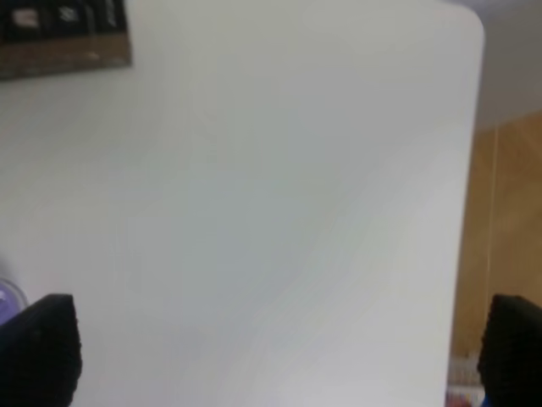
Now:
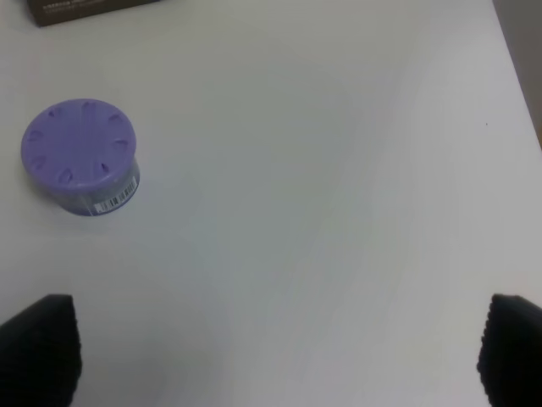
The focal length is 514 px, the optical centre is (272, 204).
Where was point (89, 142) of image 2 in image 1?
out of view
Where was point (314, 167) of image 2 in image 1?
[228, 328]
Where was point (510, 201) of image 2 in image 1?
[409, 384]
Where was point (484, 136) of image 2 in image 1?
[409, 304]
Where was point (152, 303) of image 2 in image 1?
out of view
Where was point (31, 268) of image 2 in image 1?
out of view
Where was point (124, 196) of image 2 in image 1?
hidden
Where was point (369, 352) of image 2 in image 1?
out of view
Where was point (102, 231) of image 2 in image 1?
out of view
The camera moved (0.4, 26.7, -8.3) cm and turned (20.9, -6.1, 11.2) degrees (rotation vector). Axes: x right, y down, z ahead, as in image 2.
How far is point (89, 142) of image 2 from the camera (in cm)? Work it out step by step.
In image 1: out of view, so can't triangulate
Estimated depth ≈ 36.1 cm
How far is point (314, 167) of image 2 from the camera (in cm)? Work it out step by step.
In image 1: (228, 328)
Lens distortion: small
Corrected for the turn = (228, 328) rotated by (-20.9, 6.1, -11.2) degrees = (330, 557)
Disparity in y = 557 − 167 = 390 px
Pixels from centre = 557 − 204 = 353 px
Depth = (focal length × move down − pixels from centre × move ahead) ÷ disparity = (514 × 26.7 − 353 × (-8.3)) ÷ 390 = (13723.8 − (-2929.9)) ÷ 390 = 16653.7 ÷ 390 = 42.7 cm
